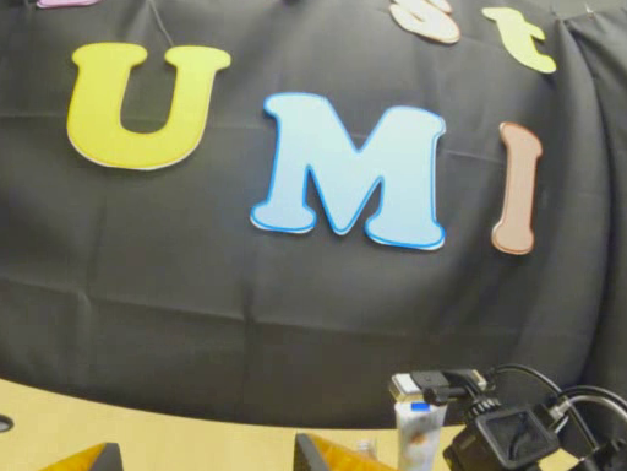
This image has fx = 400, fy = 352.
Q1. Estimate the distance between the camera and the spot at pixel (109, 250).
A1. 725 mm

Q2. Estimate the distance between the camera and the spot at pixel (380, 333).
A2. 845 mm

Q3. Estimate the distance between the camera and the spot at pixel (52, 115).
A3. 704 mm

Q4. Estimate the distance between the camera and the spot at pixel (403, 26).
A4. 920 mm

